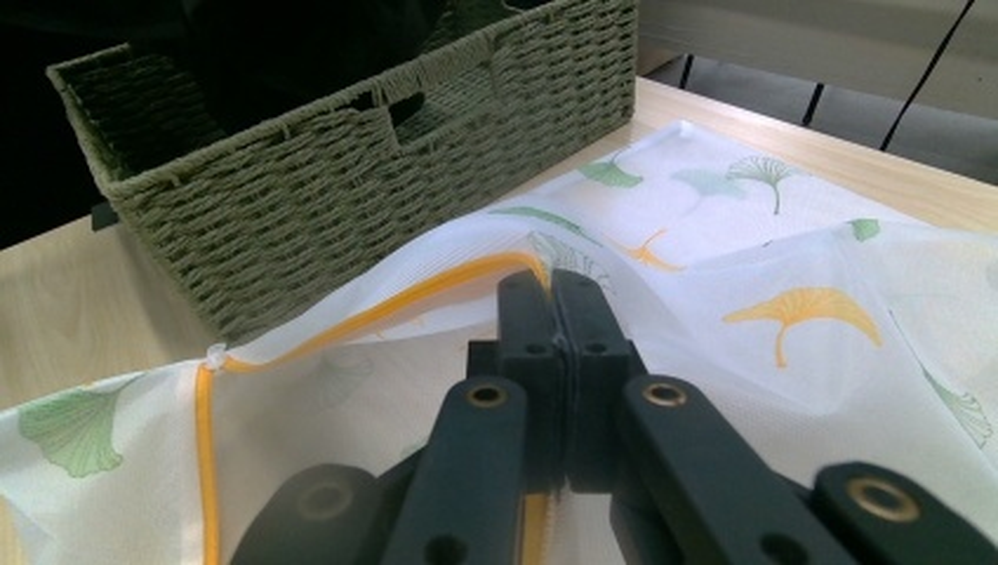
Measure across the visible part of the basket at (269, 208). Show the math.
Physical size ≈ 33.6 cm
Opposite edges: (112, 202), (598, 137)
Size in the image = √((598 − 112)² + (202 − 137)²) = 490 px
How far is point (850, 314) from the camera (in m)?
0.252
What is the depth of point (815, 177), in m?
0.361
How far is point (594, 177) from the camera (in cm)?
39.7
